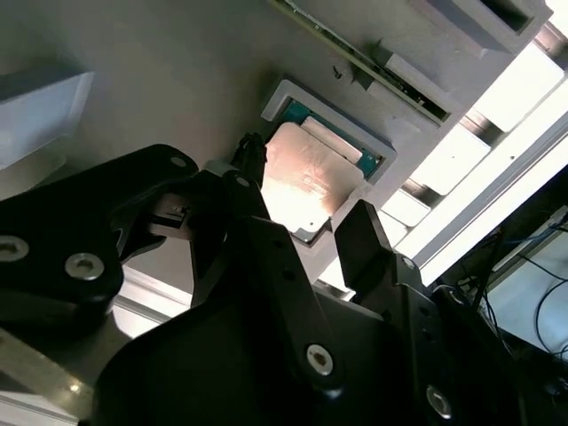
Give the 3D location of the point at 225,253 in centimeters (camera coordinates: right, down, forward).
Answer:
(-1.6, 1.2, 9.8)

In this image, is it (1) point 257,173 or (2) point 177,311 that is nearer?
(1) point 257,173

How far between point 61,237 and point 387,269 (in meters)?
0.094

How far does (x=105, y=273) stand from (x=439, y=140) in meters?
0.144

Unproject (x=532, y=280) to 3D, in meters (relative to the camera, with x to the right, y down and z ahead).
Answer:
(0.805, 0.225, 1.119)

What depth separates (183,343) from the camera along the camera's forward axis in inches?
2.58

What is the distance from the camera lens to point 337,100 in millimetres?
147

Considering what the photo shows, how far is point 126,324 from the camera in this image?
23.1cm

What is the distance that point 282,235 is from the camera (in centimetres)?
9.6

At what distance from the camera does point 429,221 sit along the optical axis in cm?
18.6

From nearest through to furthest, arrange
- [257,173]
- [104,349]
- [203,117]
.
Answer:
[104,349]
[257,173]
[203,117]

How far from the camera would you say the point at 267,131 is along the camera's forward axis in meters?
0.156

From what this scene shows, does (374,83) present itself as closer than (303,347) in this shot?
No

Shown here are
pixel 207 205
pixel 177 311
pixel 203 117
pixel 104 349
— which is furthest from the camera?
pixel 177 311

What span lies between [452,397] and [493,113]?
13.2 cm

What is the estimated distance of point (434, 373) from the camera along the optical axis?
7.5cm

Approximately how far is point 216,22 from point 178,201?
0.246 ft

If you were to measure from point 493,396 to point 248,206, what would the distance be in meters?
0.079

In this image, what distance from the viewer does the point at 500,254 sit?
3.231ft

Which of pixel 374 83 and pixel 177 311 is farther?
pixel 177 311

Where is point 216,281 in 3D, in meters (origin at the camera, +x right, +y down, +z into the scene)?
(-0.018, 0.020, 0.097)

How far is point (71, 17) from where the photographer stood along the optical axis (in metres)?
0.134

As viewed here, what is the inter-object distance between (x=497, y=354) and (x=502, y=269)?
4.058 ft
